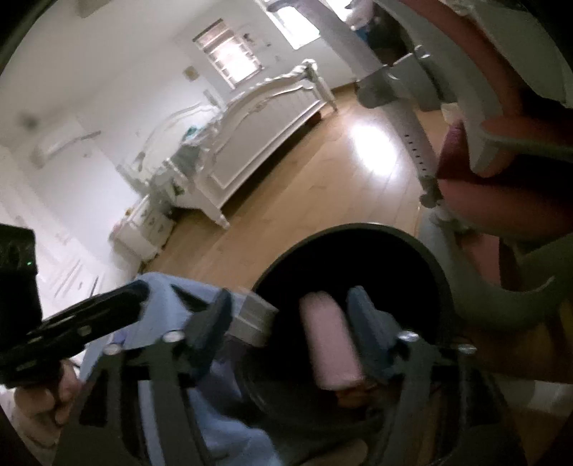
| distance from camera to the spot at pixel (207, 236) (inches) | 73.0 |
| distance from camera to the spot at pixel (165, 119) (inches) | 109.0 |
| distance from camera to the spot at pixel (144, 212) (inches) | 90.9 |
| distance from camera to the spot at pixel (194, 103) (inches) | 118.6 |
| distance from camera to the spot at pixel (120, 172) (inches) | 99.0 |
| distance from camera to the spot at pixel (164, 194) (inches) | 99.9 |
